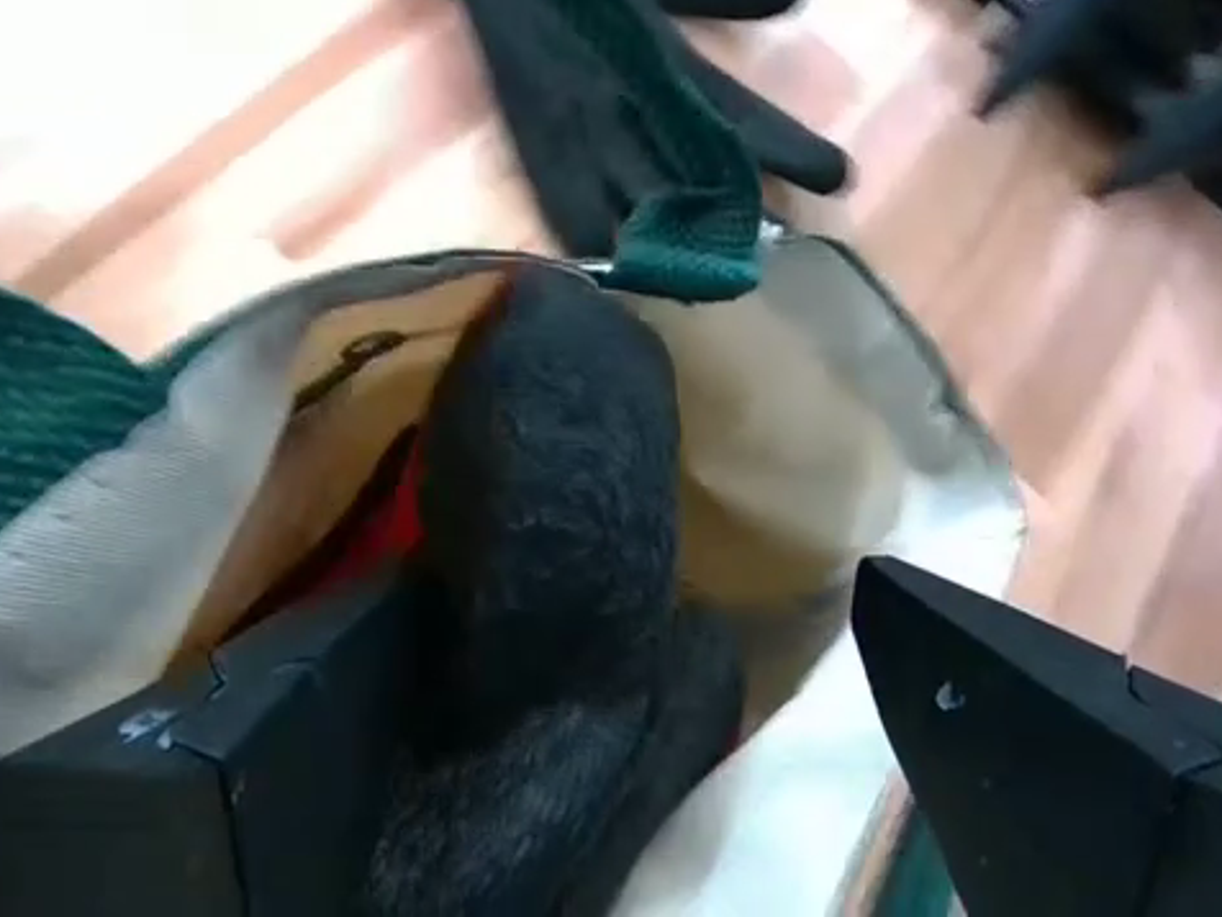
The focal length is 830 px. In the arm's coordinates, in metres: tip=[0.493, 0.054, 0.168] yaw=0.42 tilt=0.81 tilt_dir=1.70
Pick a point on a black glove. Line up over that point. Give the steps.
Black glove: at (545, 548)
Spot straight below the gripper: (640, 608)
Offset right in the image ≈ -0.015 m
Offset up in the image ≈ 0.004 m
Image right, in the arm's axes = (cos(yaw), sin(yaw)) = (cos(0.42), sin(0.42)) = (0.913, 0.408)
Image up, in the arm's axes = (-sin(yaw), cos(yaw)) = (-0.408, 0.913)
Move = offset right × image right + offset up × image up = -0.015 × (0.913, 0.408) + 0.004 × (-0.408, 0.913) = (-0.015, -0.002) m
Target = tip + move = (0.493, 0.054) + (-0.015, -0.002) = (0.478, 0.052) m
Length of the move = √((-0.015)² + (-0.002)²) = 0.015 m
Already lined up (within 0.02 m)? 0.015 < 0.02, so yes
